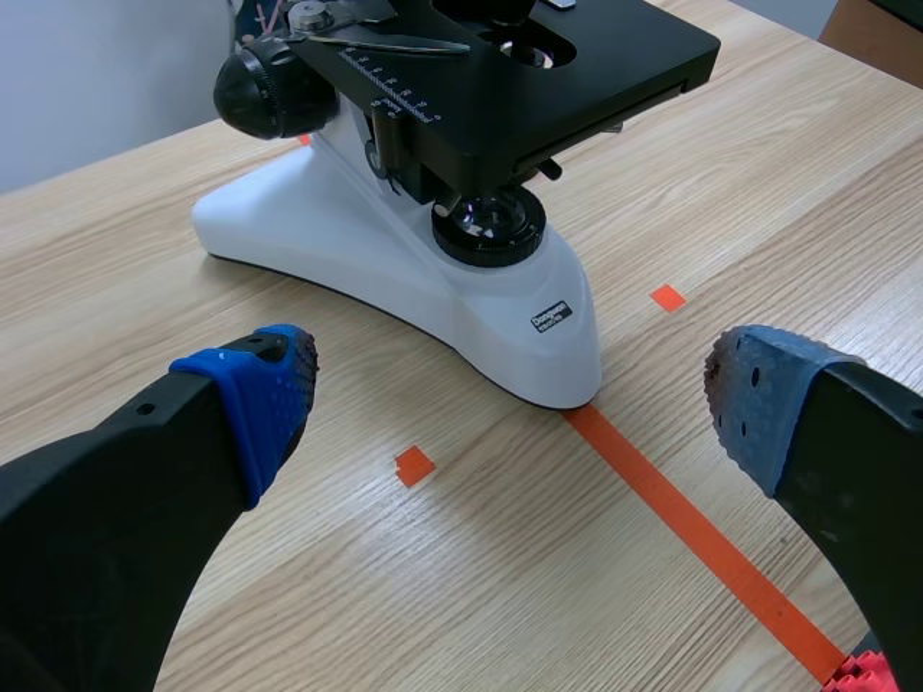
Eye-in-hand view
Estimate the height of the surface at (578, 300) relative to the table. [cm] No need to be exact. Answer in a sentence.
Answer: Relative to the table, the height of the surface at (578, 300) is 6 centimeters.
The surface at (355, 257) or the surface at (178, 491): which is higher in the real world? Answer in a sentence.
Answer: The one that's higher is the surface at (178, 491).
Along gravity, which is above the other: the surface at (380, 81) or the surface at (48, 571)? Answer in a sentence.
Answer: Of the surface at (380, 81) and the surface at (48, 571), the surface at (48, 571) is higher.
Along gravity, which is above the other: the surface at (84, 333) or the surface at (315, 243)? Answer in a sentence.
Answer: Of the surface at (84, 333) and the surface at (315, 243), the surface at (315, 243) is higher.
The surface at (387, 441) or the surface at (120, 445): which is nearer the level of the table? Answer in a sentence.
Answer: Of the surface at (387, 441) and the surface at (120, 445), the surface at (387, 441) is lower.
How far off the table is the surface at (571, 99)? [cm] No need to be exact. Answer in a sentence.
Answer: Measured up from the table, the surface at (571, 99) is at 19 centimeters.
